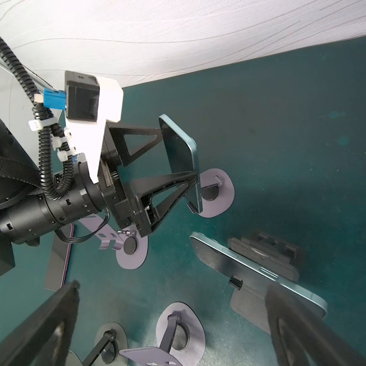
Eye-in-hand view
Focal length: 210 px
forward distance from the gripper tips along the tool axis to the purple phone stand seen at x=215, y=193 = 10.0 inches
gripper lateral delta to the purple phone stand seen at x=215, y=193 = 3.3 inches right
